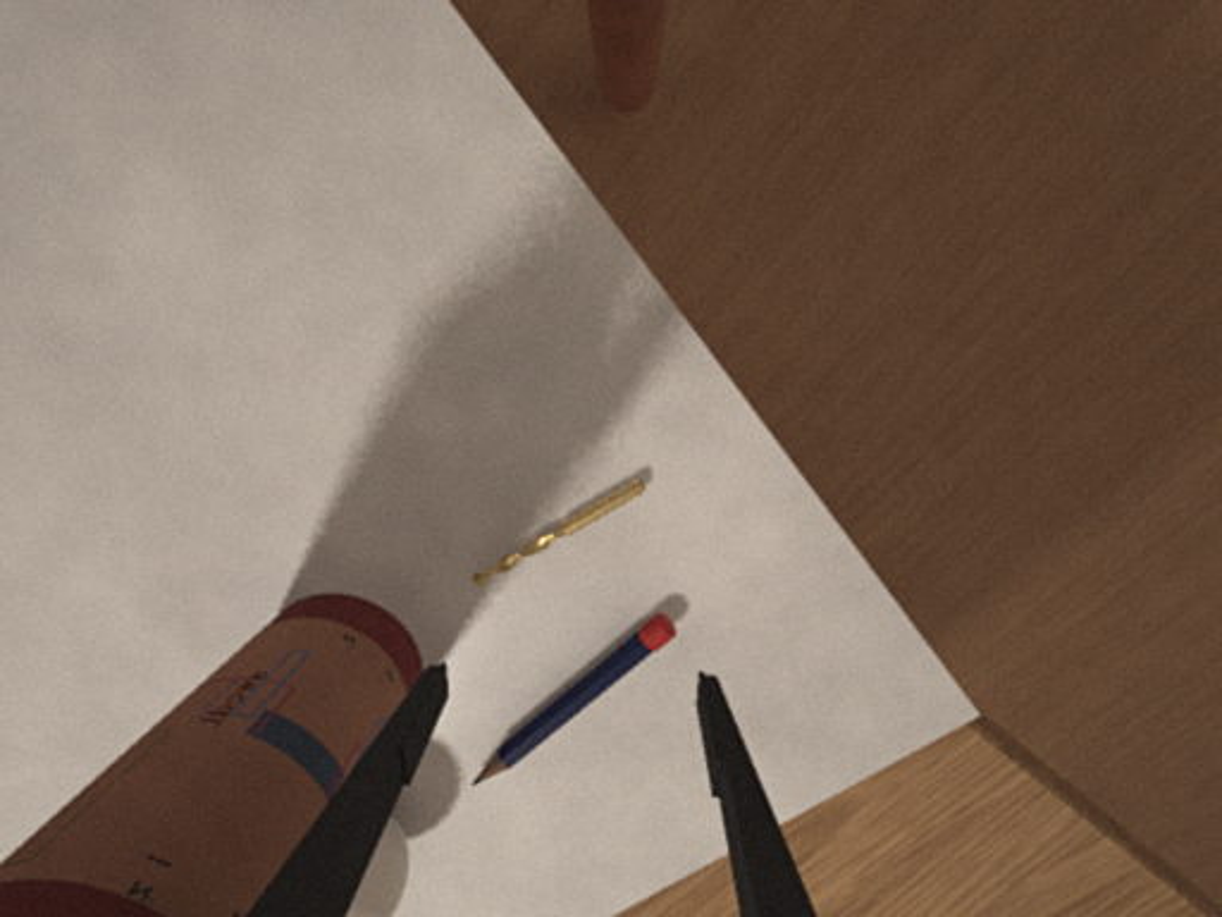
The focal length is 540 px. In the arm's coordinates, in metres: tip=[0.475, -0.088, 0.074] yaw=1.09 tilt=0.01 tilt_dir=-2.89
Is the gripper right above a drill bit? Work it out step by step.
Drill bit: pixel (566, 528)
Where the gripper would land: (588, 573)
Error right in the picture: about -0.007 m
Error up in the picture: about 0.018 m
Picture right, in the arm's axes = (cos(yaw), sin(yaw)) = (cos(1.09), sin(1.09)) = (0.462, 0.887)
Picture up, in the arm's axes = (-sin(yaw), cos(yaw)) = (-0.887, 0.462)
Move = error right * picture right + error up * picture up = -0.007 * (0.462, 0.887) + 0.018 * (-0.887, 0.462) = (-0.019, 0.002) m
Target = tip + move = (0.475, -0.088) + (-0.019, 0.002) = (0.456, -0.086) m
Distance to move = sqrt((-0.019)^2 + 0.002^2) = 0.019 m
Lined up (within 0.02 m)? 0.019 < 0.02, so yes
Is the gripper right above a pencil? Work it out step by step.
Pencil: pixel (581, 693)
Where the gripper would land: (588, 573)
Error right in the picture: about -0.002 m
Error up in the picture: about -0.040 m
Picture right, in the arm's axes = (cos(yaw), sin(yaw)) = (cos(1.09), sin(1.09)) = (0.462, 0.887)
Picture up, in the arm's axes = (-sin(yaw), cos(yaw)) = (-0.887, 0.462)
Move = error right * picture right + error up * picture up = -0.002 * (0.462, 0.887) + (-0.040) * (-0.887, 0.462) = (0.035, -0.020) m
Target = tip + move = (0.475, -0.088) + (0.035, -0.020) = (0.510, -0.108) m
Distance to move = sqrt(0.035^2 + (-0.020)^2) = 0.040 m
Lined up (within 0.02 m)? 0.040 >= 0.02, so no
